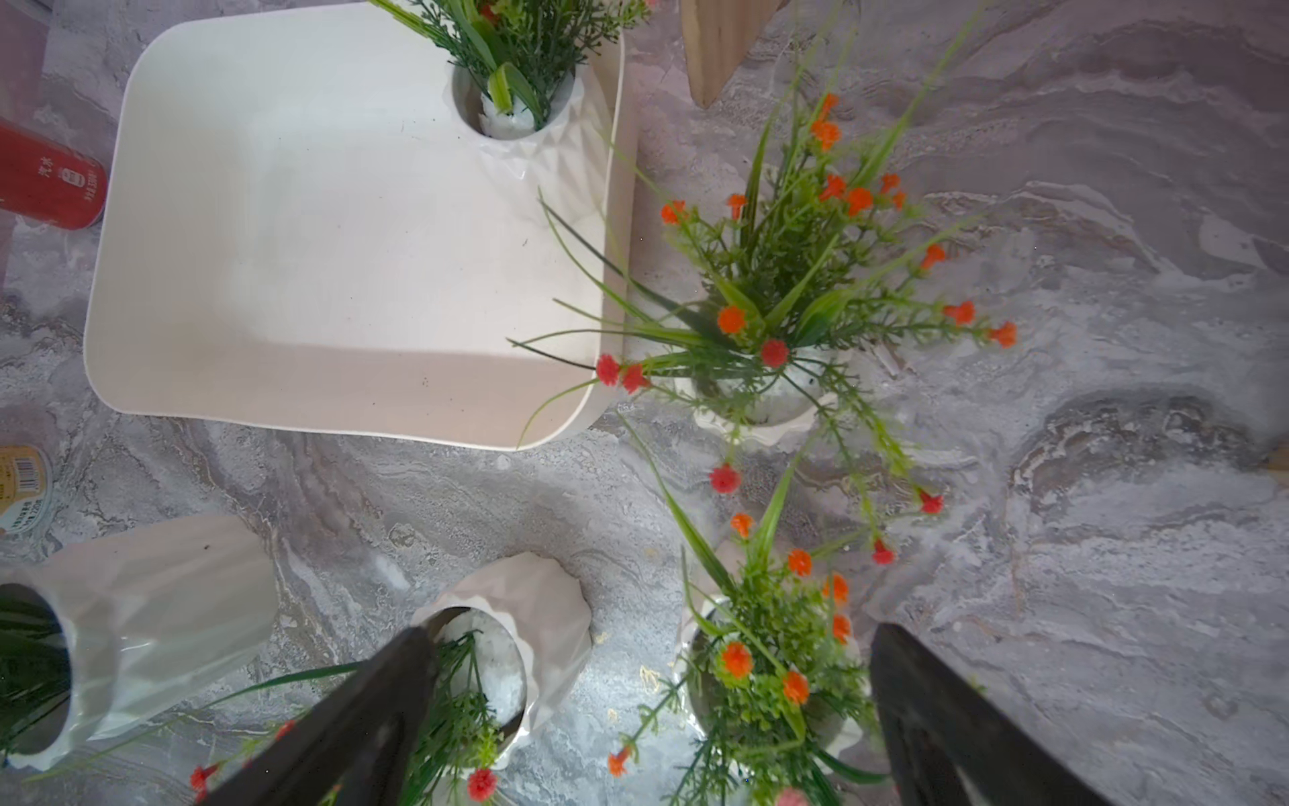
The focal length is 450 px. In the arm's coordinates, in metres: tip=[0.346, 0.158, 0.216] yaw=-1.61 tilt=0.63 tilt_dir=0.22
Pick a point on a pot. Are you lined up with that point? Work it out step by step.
Pot: at (526, 592)
Spot straight below the gripper: (704, 527)
Gap right in the picture ≈ -0.097 m
Gap up in the picture ≈ -0.030 m
Picture right, in the arm's axes = (cos(yaw), sin(yaw)) = (cos(-1.61), sin(-1.61)) = (-0.039, -0.999)
Picture up, in the arm's axes = (-sin(yaw), cos(yaw)) = (0.999, -0.039)
Move = gap right × picture right + gap up × picture up = -0.097 × (-0.039, -0.999) + (-0.030) × (0.999, -0.039) = (-0.026, 0.098) m
Goal = tip + move = (0.346, 0.158) + (-0.026, 0.098) = (0.320, 0.256) m
Length of the move = √((-0.026)² + 0.098²) = 0.101 m
Lined up (within 0.02 m)? 0.101 ≥ 0.02, so no
